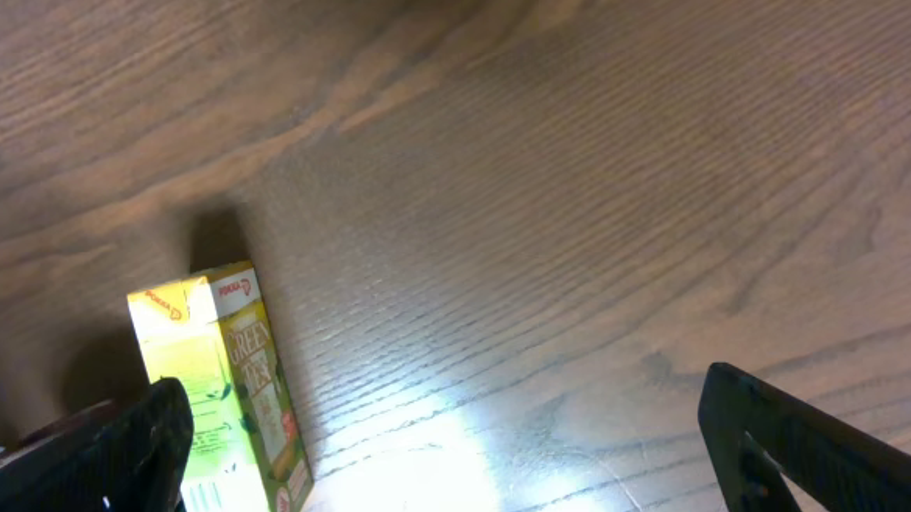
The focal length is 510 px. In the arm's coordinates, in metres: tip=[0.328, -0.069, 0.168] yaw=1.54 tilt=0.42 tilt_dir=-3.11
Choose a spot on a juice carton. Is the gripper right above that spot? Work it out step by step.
Juice carton: at (198, 316)
Going straight down, the gripper lands at: (444, 293)
Gap right in the image ≈ -0.107 m
Gap up in the image ≈ -0.004 m
Image right, in the arm's axes = (cos(yaw), sin(yaw)) = (cos(1.54), sin(1.54)) = (0.031, 1.000)
Image up, in the arm's axes = (-sin(yaw), cos(yaw)) = (-1.000, 0.031)
Move = gap right · image right + gap up · image up = -0.107 · (0.031, 1.000) + (-0.004) · (-1.000, 0.031) = (0.001, -0.107) m
Target = tip + move = (0.328, -0.069) + (0.001, -0.107) = (0.329, -0.176) m
Length of the move = √(0.001² + (-0.107)²) = 0.107 m
Lined up (within 0.02 m)? 0.107 ≥ 0.02, so no
